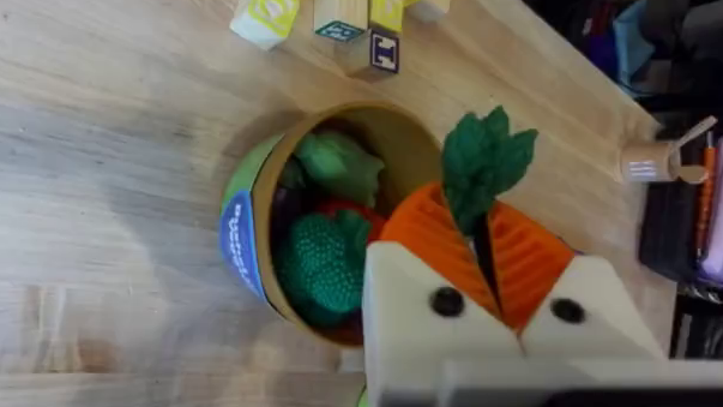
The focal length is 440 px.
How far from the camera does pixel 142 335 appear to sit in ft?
0.838

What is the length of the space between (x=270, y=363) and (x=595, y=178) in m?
0.525

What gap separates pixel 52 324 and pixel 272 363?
5.41 inches

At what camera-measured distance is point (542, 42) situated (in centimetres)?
56.0

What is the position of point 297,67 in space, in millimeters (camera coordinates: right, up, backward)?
(-49, 104, -335)

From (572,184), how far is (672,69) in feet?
5.957

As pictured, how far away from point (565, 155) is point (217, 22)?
1.510 ft

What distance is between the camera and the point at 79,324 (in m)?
0.237

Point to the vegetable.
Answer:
[486,169]

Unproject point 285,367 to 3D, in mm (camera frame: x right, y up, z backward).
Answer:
(-55, -119, -312)

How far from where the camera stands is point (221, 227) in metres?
0.269

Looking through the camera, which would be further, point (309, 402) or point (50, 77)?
point (309, 402)

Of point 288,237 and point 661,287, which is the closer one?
point 288,237

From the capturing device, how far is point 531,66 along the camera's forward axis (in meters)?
0.539

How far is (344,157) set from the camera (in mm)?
262

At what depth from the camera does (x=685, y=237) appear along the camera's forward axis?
670mm

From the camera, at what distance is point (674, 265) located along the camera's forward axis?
666 mm

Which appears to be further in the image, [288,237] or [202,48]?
[202,48]
